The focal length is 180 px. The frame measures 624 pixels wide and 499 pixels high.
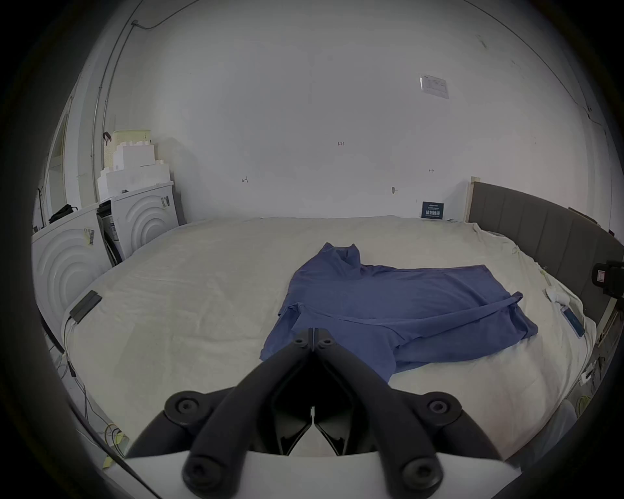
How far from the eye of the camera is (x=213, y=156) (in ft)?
3.550

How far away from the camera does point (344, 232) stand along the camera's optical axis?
830 mm

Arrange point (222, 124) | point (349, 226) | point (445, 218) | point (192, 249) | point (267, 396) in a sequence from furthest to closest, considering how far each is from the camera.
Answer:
point (445, 218), point (222, 124), point (349, 226), point (192, 249), point (267, 396)

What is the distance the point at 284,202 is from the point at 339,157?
45.9cm

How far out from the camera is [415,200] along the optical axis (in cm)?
107.3

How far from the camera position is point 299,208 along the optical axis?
1.184 m

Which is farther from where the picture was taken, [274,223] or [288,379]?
[274,223]

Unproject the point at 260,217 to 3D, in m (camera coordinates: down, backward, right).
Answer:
(-0.228, -1.236, -0.360)

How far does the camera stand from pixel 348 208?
1149 millimetres

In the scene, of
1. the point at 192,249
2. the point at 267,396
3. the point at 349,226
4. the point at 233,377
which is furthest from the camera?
the point at 349,226

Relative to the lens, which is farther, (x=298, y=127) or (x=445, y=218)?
(x=445, y=218)

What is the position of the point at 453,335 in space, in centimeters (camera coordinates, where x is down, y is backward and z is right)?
(17.1, -27.1, 28.1)

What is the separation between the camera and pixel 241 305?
392 millimetres

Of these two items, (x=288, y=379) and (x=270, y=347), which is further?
(x=270, y=347)

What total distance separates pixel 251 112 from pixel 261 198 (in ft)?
1.987

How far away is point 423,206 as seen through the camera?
1.079 m

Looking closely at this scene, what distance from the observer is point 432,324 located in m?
0.306

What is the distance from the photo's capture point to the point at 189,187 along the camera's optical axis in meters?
1.192

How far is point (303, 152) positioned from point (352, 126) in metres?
0.347

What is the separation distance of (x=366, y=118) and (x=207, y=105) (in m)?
1.121

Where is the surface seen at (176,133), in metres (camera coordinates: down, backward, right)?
(-0.938, -1.007, -1.087)

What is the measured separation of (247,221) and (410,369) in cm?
106.7

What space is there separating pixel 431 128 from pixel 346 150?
0.614m
